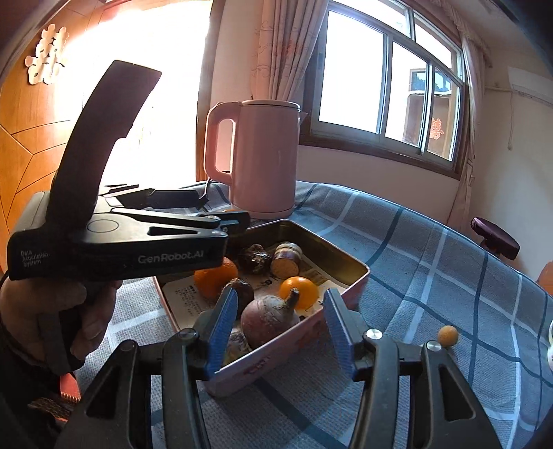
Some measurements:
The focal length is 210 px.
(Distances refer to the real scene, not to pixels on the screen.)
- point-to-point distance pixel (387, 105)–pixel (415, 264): 1.370 metres
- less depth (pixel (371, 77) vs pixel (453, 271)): pixel (453, 271)
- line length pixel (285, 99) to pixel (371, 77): 0.759 metres
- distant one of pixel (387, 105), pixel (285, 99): pixel (387, 105)
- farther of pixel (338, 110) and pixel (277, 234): pixel (338, 110)
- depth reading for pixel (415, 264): 0.302 metres
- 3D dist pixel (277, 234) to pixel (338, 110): 1.191 metres
